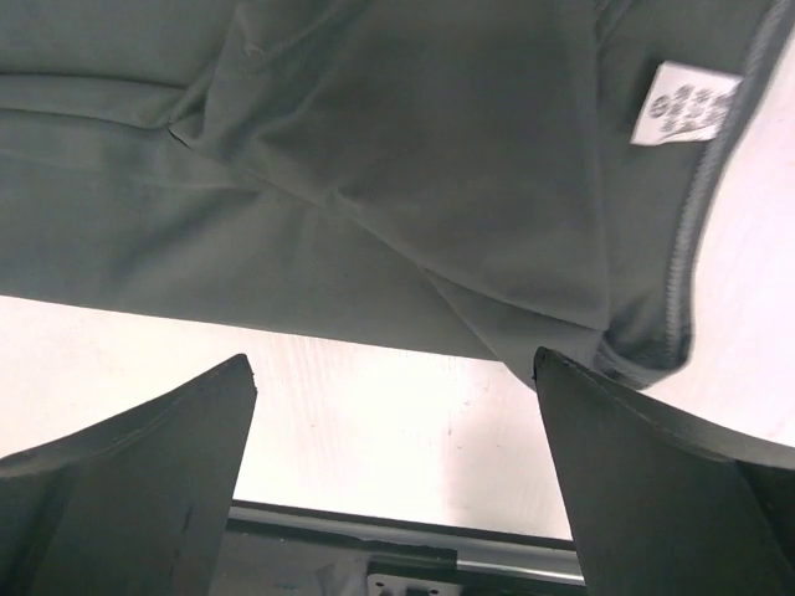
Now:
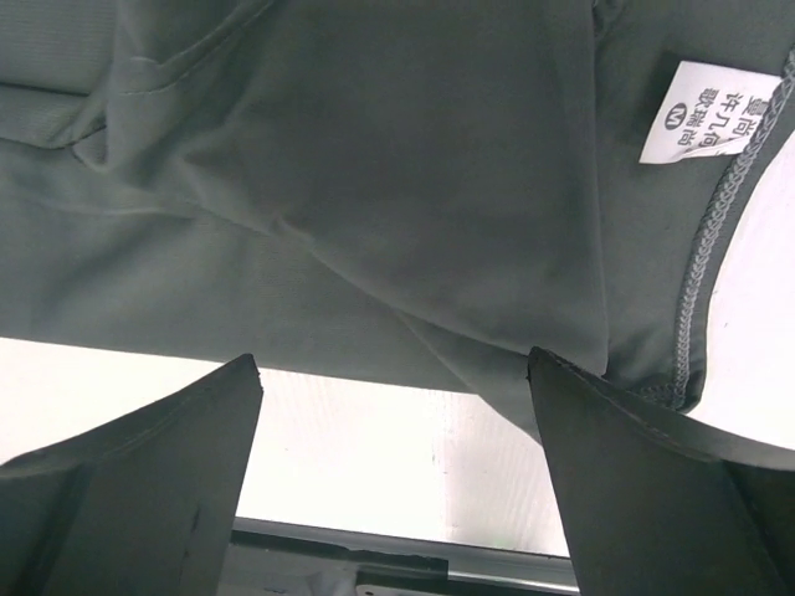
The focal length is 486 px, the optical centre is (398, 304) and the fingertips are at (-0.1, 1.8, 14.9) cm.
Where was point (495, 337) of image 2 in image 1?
[514, 298]
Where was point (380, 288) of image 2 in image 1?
[417, 252]
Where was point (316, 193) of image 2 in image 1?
[367, 171]
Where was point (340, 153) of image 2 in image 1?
[390, 137]
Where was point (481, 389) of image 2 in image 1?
[500, 351]
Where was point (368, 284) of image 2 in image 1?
[406, 249]
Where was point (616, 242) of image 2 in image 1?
[615, 217]
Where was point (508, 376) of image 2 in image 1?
[524, 337]
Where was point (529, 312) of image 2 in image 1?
[543, 275]
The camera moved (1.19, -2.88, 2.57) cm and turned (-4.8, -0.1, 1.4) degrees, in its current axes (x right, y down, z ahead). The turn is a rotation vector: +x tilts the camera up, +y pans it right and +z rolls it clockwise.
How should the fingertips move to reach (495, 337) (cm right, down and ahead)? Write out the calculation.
Same point in image 1: (514, 298)
Lens distortion: small
Corrected for the turn = (514, 298) rotated by (4.8, 0.1, -1.4) degrees = (515, 254)
Parallax in y = 254 - 337 = -83 px
Pixels from centre = 254 - 304 = -50 px
Depth = (focal length * move down - pixels from centre * move ahead) / parallax = (486 * (-2.88) - (-50) * 2.57) / (-83) = (-1399.68 - (-128.5)) / (-83) = -1271.18 / (-83) = 15.3 cm
Right of the camera = (x - centre x) * depth / focal length = (495 - 398) * 15.3 / 486 = 3.1 cm
Down from the camera = (y - centre y) * depth / focal length = (337 - 304) * 15.3 / 486 = 1.0 cm
Offset = (right, down, depth) - fingertips = (3.1, 1.0, 15.3) - (-0.1, 1.8, 14.9) = (3.2, -0.8, 0.4) cm
Would the fingertips close on that exact spot? maybe
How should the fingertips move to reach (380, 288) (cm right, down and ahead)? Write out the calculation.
Same point in image 1: (417, 252)
Lens distortion: small
Corrected for the turn = (417, 252) rotated by (4.8, 0.1, -1.4) degrees = (416, 210)
Parallax in y = 210 - 288 = -78 px
Pixels from centre = 210 - 304 = -94 px
Depth = (focal length * move down - pixels from centre * move ahead) / parallax = (486 * (-2.88) - (-94) * 2.57) / (-78) = (-1399.68 - (-241.58)) / (-78) = -1158.1 / (-78) = 14.8 cm
Right of the camera = (x - centre x) * depth / focal length = (380 - 398) * 14.8 / 486 = -0.5 cm
Down from the camera = (y - centre y) * depth / focal length = (288 - 304) * 14.8 / 486 = -0.5 cm
Offset = (right, down, depth) - fingertips = (-0.5, -0.5, 14.8) - (-0.1, 1.8, 14.9) = (-0.4, -2.3, -0.1) cm
Would the fingertips close on that exact spot? no
